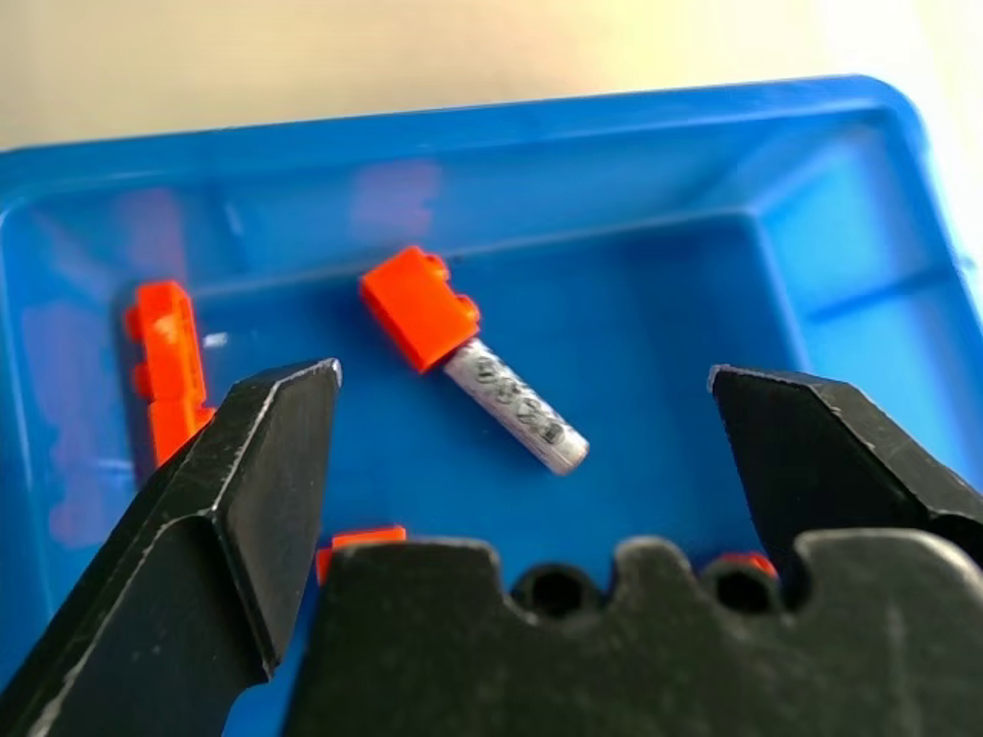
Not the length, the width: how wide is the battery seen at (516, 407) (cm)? 1.3 cm
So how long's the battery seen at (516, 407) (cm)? 4.6 cm
